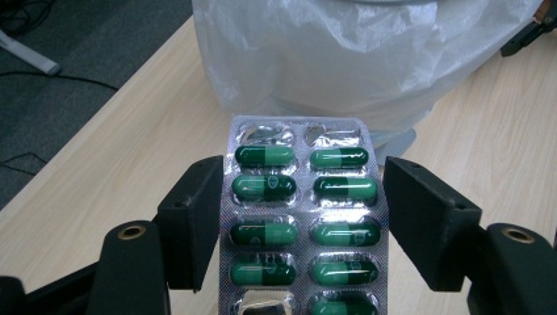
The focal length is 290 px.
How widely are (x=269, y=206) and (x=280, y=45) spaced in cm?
11.9

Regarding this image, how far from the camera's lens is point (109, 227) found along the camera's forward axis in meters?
0.348

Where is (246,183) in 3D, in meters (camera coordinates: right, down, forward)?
(-0.009, 0.007, 0.081)

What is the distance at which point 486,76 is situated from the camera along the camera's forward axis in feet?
1.338

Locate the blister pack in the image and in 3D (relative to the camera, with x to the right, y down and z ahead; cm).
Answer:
(302, 217), at (0.7, 1.7, 8.1)

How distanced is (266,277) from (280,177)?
1.07 inches

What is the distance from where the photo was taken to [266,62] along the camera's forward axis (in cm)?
19.0

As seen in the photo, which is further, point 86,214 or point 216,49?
point 86,214

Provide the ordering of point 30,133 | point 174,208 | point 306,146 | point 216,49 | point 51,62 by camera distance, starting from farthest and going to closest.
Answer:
1. point 51,62
2. point 30,133
3. point 216,49
4. point 306,146
5. point 174,208

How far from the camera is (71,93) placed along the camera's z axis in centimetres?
137.3

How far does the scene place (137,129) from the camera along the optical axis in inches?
16.19

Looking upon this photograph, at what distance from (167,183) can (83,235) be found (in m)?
0.117

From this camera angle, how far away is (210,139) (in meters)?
0.393

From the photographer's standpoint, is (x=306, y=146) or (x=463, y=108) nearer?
(x=306, y=146)

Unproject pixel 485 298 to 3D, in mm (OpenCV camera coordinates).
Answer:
(44, 30, 60)

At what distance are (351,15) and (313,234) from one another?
118mm

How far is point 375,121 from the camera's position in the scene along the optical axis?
0.237 m

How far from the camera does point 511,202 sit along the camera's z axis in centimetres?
32.8
